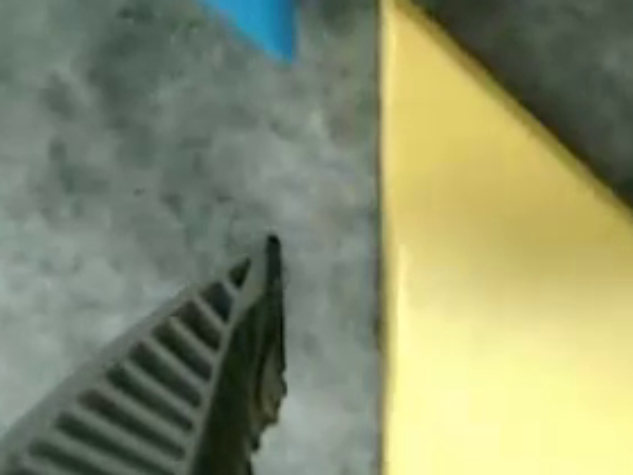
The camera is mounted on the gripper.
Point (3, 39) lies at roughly 12.6 cm from the camera.
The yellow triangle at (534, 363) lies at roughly 13.5 cm from the camera.
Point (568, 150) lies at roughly 12.6 cm from the camera.
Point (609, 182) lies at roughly 12.9 cm from the camera.
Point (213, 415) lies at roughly 10.1 cm from the camera.
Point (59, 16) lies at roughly 12.4 cm from the camera.
